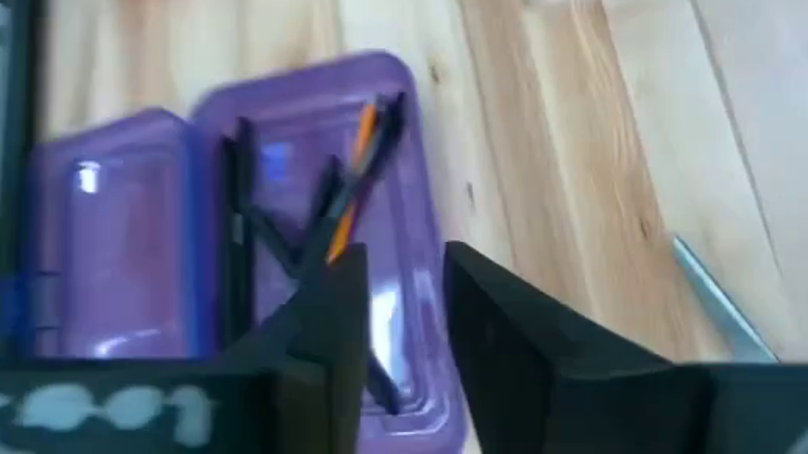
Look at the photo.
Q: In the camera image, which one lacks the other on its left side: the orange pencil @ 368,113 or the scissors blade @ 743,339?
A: the orange pencil
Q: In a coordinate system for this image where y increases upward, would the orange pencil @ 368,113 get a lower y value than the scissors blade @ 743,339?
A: no
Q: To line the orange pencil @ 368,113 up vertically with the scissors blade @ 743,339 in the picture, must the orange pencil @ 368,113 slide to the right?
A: yes
